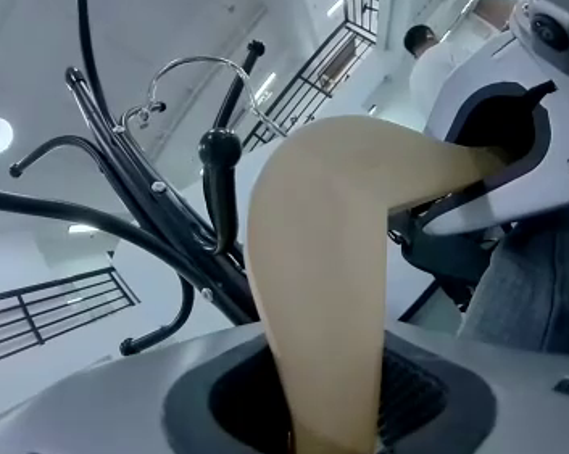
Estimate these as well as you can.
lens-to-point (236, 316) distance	19.6 cm
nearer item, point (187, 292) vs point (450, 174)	point (450, 174)
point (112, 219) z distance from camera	18.3 cm
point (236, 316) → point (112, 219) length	12.7 cm
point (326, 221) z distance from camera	9.1 cm
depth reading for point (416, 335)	8.1 cm
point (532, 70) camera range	5.9 cm
